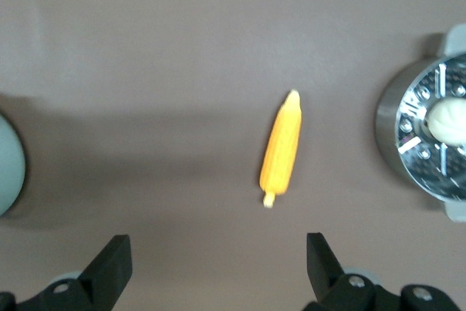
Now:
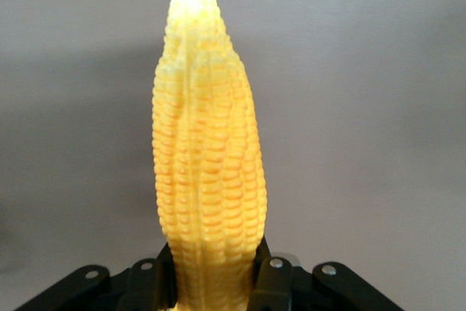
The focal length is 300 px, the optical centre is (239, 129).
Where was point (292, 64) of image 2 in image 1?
[256, 100]
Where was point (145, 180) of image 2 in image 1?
[166, 162]
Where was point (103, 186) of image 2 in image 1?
[140, 163]
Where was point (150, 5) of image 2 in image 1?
[183, 63]
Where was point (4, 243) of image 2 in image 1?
[71, 196]
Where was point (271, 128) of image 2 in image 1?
[242, 136]
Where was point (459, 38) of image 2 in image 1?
[347, 94]
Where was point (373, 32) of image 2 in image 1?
[300, 87]
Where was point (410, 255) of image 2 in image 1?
[328, 230]
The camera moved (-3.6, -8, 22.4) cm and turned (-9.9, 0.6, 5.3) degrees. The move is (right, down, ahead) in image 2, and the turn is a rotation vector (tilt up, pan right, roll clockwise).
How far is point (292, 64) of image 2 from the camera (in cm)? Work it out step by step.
In image 1: (256, 100)
Lens distortion: small
Corrected for the turn = (256, 100) rotated by (9.9, -0.6, -5.3) degrees = (248, 45)
Disparity in x = 248 - 292 = -44 px
Pixels from centre = 248 - 239 = 9 px
Depth = (focal length * move right - pixels from centre * move ahead) / disparity = (300 * (-3.6) - 9 * 22.4) / (-44) = (-1080 - 201.6) / (-44) = -1281.6 / (-44) = 29.1 cm
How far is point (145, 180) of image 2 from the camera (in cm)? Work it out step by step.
In image 1: (166, 162)
Lens distortion: small
Corrected for the turn = (166, 162) rotated by (9.9, -0.6, -5.3) degrees = (164, 117)
Disparity in y = 117 - 180 = -63 px
Pixels from centre = 117 - 129 = -12 px
Depth = (focal length * move down - pixels from centre * move ahead) / disparity = (300 * (-8) - (-12) * 22.4) / (-63) = (-2400 - (-268.8)) / (-63) = -2131.2 / (-63) = 33.8 cm
